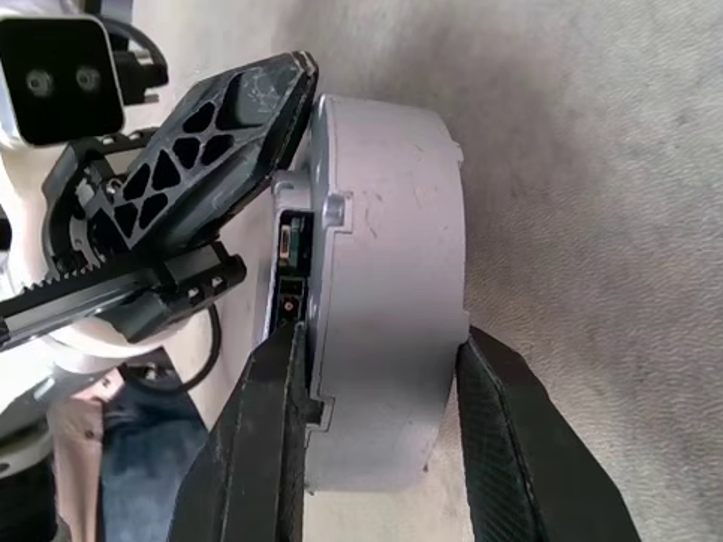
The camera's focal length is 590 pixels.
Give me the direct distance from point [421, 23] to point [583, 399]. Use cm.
11.5 cm
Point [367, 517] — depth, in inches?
7.8 in
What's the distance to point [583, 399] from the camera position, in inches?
4.8 in
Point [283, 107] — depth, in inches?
4.7 in
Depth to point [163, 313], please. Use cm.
16.0 cm
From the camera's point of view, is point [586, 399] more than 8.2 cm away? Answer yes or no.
yes
